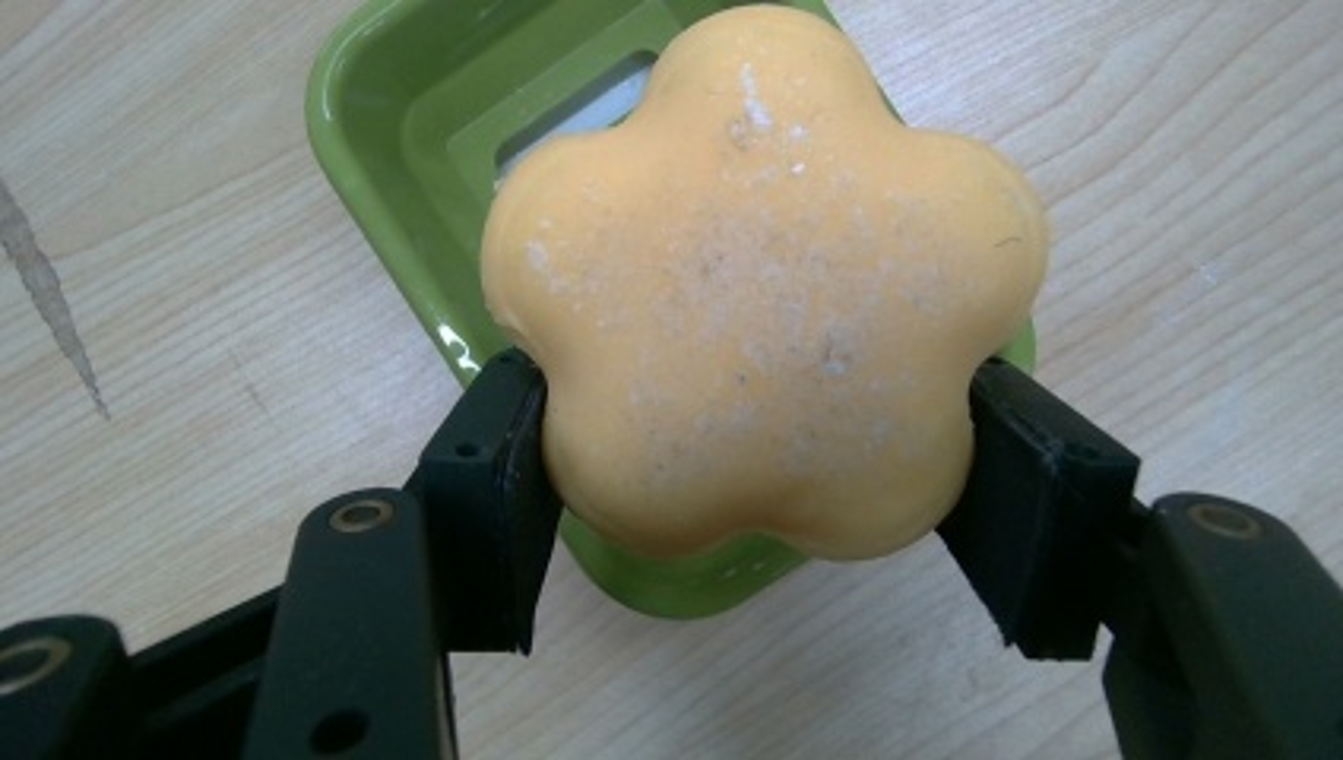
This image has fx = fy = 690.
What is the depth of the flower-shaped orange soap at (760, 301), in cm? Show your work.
Physical size: about 5.5 cm
Endpoints: (589, 521), (899, 124)
Size in pixels = sqrt((899 - 589)^2 + (521 - 124)^2) = 504 px
Depth = focal length * physical size / size in pixels = 690 * 5.5 / 504 = 7.5 cm
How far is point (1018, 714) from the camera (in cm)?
15.7
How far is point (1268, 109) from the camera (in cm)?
15.2
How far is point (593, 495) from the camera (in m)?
0.075
